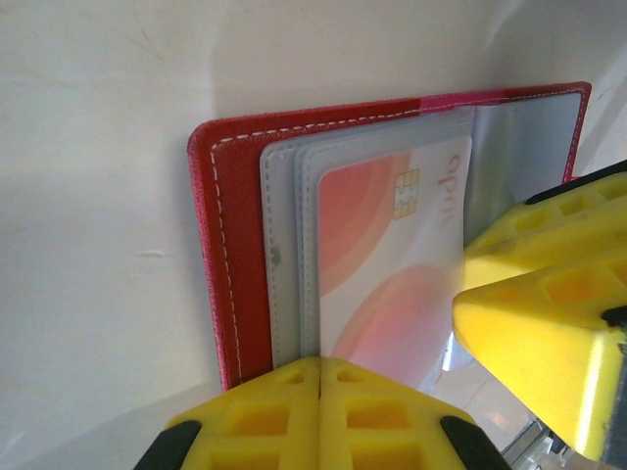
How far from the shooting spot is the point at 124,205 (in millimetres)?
62

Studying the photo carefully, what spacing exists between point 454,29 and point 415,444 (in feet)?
0.312

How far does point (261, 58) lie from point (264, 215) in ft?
0.092

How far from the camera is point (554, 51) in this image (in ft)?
0.437

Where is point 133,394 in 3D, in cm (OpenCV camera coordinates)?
(-3.5, 3.1, 7.3)

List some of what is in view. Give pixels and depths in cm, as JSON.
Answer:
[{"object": "card", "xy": [392, 264], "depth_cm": 9.6}]

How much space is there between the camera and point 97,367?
6.7 centimetres

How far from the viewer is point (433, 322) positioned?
11.9 centimetres

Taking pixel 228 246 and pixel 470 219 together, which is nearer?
pixel 228 246

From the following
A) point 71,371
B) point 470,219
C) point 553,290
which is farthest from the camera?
point 470,219

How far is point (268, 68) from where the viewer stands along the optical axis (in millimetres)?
70

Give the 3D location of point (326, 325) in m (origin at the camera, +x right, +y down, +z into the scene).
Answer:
(0.003, 0.021, 0.088)

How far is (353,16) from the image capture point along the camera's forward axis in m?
0.077

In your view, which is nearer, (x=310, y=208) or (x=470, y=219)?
(x=310, y=208)

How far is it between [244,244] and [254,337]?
2.1 cm

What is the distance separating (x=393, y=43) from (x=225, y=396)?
0.082 meters

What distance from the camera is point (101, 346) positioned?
66 millimetres

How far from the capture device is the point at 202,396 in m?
0.083
